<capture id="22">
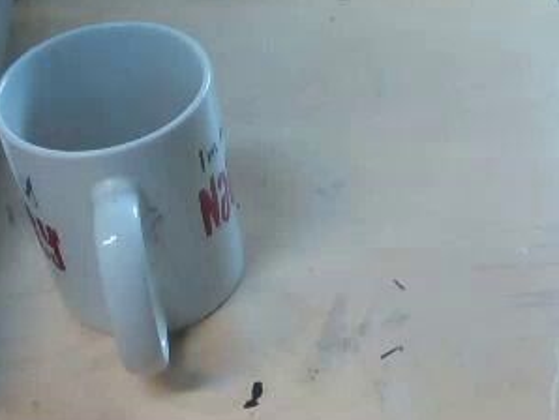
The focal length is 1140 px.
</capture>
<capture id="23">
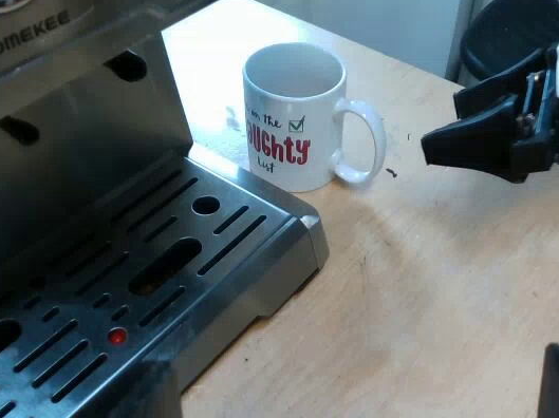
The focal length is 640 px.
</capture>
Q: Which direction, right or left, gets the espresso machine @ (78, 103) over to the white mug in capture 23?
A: Right.
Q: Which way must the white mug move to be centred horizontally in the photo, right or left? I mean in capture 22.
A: Right.
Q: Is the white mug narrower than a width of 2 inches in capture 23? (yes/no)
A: No.
